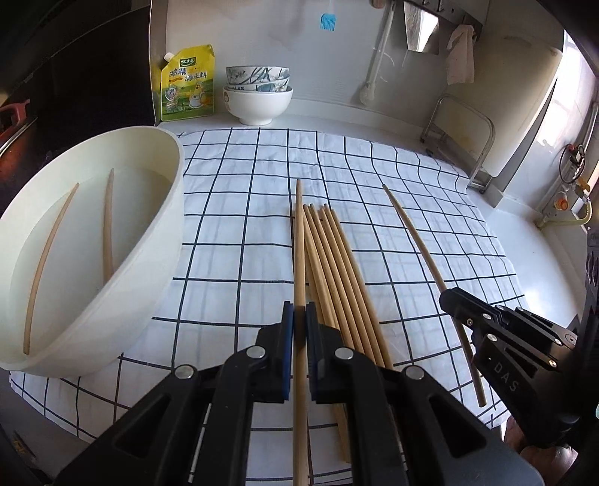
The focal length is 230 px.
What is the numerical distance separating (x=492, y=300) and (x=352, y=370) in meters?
0.272

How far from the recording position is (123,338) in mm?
110

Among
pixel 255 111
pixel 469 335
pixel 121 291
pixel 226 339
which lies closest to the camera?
pixel 121 291

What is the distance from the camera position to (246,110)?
1.145 feet

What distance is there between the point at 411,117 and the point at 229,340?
62.7cm

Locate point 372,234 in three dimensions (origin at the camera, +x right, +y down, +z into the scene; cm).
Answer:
(8.1, -1.8, 24.5)

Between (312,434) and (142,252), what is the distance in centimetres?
15.4

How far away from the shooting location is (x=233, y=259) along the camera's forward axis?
0.650 feet

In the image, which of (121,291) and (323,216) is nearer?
(121,291)

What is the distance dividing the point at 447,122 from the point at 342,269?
51.3 cm

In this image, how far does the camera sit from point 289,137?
338mm

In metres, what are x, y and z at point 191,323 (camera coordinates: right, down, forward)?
(-0.083, 0.056, 0.155)

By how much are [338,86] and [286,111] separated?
13.8 centimetres

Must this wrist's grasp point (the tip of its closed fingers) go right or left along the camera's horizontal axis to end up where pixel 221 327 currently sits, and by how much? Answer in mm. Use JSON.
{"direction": "left", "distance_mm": 58}

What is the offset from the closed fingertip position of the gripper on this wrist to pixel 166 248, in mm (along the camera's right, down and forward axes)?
(-89, -36, 5)

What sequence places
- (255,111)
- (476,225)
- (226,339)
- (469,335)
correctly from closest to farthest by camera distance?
(226,339), (469,335), (476,225), (255,111)

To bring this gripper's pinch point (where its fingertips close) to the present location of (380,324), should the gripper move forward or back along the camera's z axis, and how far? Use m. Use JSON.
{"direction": "forward", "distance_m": 0.049}

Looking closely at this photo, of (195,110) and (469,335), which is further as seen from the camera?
(195,110)

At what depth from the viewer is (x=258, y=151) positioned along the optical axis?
1.034ft

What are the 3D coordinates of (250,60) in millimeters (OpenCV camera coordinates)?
(-105, -409, 357)

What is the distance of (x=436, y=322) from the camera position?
186 mm

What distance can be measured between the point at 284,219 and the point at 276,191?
0.049 m

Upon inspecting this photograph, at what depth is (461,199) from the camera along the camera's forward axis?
34.7 centimetres

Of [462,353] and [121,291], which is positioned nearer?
[121,291]

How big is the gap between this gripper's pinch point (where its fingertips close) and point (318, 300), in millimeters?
54

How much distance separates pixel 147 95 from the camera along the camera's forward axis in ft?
1.023

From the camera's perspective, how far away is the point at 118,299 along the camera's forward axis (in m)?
0.091
